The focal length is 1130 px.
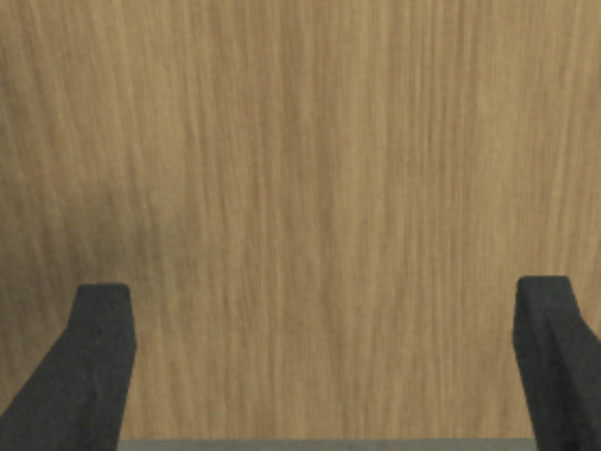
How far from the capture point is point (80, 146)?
44.3cm

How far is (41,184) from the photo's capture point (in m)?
0.455

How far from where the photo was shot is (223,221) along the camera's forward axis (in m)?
0.462

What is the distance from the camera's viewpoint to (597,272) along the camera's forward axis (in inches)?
18.47

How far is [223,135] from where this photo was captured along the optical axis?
1.431 feet

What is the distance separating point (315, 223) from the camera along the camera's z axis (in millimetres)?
460
